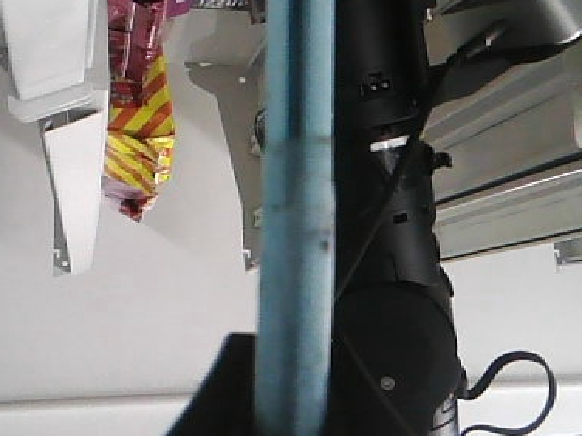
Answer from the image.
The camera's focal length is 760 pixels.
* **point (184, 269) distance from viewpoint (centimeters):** 136.2
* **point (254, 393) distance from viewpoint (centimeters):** 9.3
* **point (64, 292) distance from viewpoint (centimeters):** 130.7
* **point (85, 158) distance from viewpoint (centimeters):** 44.5
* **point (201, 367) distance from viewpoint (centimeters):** 136.6
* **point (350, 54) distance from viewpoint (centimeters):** 31.8
